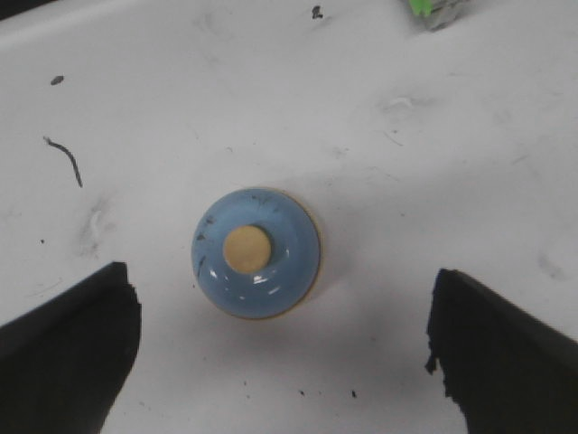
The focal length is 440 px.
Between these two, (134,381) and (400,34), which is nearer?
(134,381)

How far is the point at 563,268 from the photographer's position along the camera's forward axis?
0.215 metres

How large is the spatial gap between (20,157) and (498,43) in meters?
0.260

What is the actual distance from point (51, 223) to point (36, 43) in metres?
0.101

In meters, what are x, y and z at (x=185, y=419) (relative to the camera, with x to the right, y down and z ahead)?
(-0.049, 0.104, 0.210)

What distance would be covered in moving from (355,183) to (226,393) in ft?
0.393

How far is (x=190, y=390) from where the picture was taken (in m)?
0.212

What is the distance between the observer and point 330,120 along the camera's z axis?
233 millimetres

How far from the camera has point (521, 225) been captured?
21.9cm

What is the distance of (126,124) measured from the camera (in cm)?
23.6

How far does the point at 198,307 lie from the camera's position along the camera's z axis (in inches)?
8.63

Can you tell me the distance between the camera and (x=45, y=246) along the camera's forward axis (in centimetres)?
22.7

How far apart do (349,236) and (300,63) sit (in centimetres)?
9.6

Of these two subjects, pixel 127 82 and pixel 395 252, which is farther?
pixel 127 82

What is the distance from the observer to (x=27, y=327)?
7.2 centimetres

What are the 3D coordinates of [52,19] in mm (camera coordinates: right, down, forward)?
(-132, -99, 248)

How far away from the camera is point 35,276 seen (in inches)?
8.82

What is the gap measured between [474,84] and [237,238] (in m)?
0.148

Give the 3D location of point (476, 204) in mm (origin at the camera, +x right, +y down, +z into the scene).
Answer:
(93, 4, 222)

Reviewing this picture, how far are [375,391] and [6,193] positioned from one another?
210 millimetres

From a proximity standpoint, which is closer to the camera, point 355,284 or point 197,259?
point 197,259

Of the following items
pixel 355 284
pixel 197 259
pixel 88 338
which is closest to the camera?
pixel 88 338

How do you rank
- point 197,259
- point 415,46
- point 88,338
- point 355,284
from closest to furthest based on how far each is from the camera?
point 88,338 → point 197,259 → point 355,284 → point 415,46
